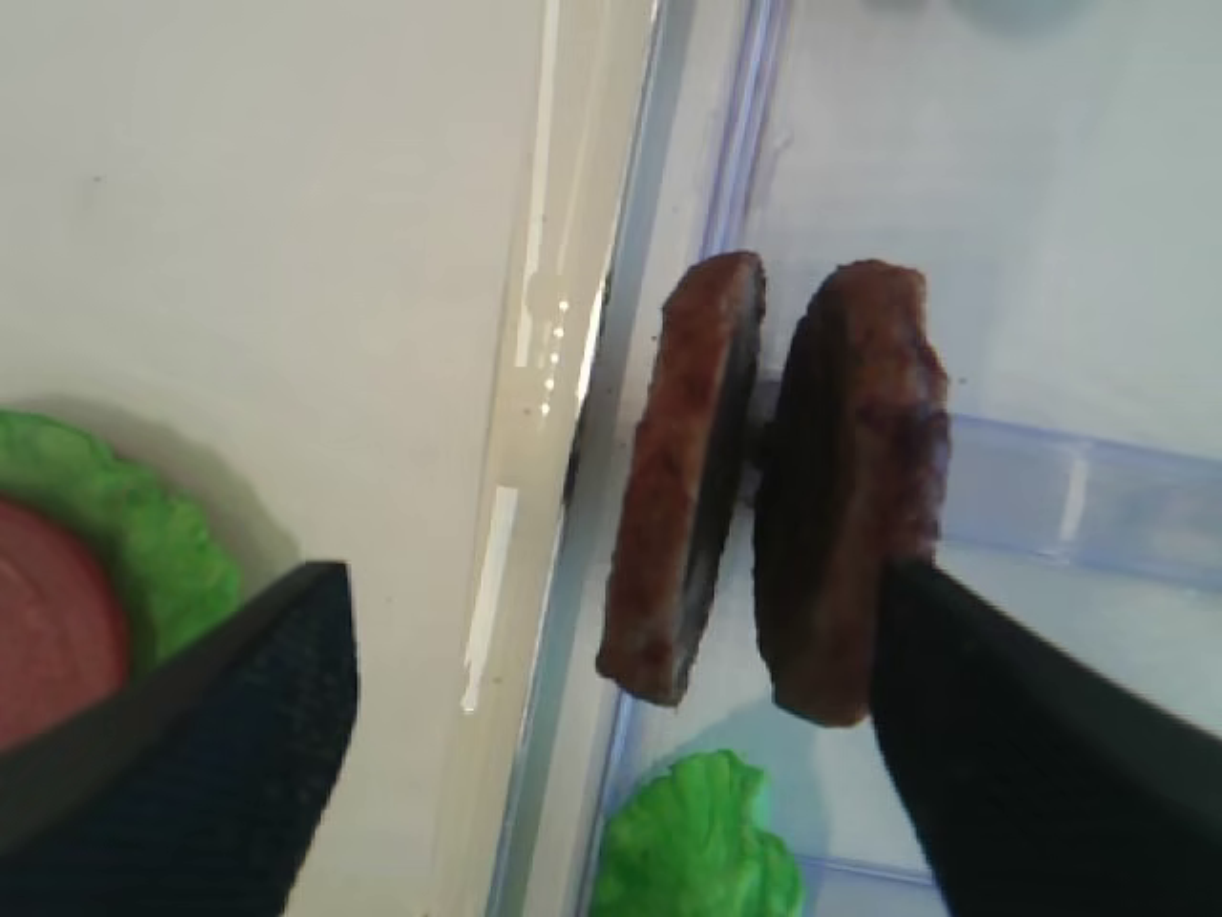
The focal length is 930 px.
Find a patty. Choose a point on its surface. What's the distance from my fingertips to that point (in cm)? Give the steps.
Where the fingertips would meet: at (613, 619), depth ≈ 12.2 cm
Patty: at (850, 495), depth ≈ 15.0 cm
Ahead = object depth − fingertip depth = 15.0 − 12.2 = 2.8 cm
Right of the fingertips ≈ 3.8 cm
Down from the fingertips ≈ -1.4 cm
Total distance = √(ahead² + right² + down²) = √(2.8² + 3.8² + (-1.4)²) = 4.9 cm
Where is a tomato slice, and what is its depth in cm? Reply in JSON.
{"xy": [62, 616], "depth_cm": 21.6}
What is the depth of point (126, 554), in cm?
22.3
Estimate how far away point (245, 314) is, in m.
0.236
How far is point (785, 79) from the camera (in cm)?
23.0
